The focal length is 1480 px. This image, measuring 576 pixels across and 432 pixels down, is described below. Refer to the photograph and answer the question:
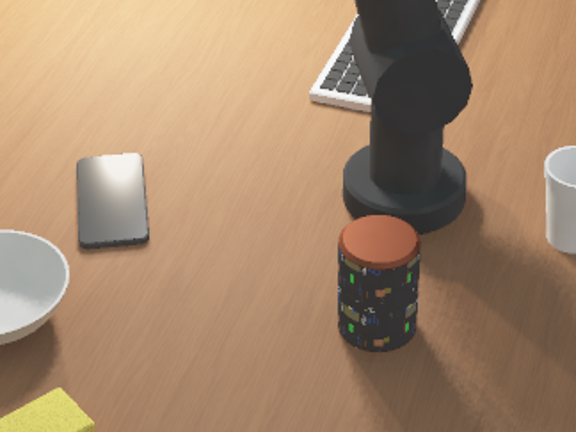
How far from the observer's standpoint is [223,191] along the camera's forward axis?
155.7 centimetres

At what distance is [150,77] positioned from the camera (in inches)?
67.89

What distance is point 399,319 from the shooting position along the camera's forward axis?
134.2 centimetres

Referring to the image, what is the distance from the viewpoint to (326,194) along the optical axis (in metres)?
1.550

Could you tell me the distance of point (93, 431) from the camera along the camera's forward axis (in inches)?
49.78

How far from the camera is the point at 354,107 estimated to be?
1664 mm

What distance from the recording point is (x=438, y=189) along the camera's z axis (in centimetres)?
149.8

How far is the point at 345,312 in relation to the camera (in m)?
1.352
